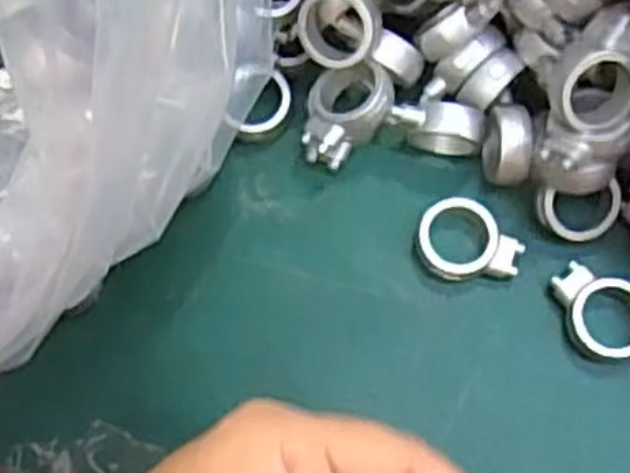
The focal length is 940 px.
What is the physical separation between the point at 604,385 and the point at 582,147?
0.08 m

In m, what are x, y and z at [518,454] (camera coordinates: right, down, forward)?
(0.064, 0.069, 0.293)

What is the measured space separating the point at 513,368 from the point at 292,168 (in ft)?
0.33

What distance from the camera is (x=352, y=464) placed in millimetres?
226

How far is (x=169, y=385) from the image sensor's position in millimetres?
303

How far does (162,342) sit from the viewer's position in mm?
306

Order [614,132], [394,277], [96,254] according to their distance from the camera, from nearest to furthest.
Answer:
[96,254] < [614,132] < [394,277]

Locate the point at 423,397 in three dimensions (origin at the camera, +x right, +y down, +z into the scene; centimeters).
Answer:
(3.5, 5.1, 29.8)

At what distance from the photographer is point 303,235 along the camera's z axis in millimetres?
315

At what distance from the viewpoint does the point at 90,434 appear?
29.8 centimetres

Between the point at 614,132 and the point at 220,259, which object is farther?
the point at 220,259

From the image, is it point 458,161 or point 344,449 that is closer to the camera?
point 344,449

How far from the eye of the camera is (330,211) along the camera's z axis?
12.48 inches

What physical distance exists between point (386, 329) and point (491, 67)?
9.2 cm

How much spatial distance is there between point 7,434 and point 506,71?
0.20 m

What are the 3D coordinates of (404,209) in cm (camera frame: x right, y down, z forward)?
(3.0, -0.9, 31.5)

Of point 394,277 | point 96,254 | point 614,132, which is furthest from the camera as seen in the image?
point 394,277

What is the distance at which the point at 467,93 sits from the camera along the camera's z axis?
0.31 m

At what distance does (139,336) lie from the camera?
12.11 inches

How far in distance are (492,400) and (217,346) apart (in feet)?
0.30

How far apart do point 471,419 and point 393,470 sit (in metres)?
0.07

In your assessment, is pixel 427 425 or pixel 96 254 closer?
pixel 96 254

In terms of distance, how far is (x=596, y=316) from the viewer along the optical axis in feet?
0.98
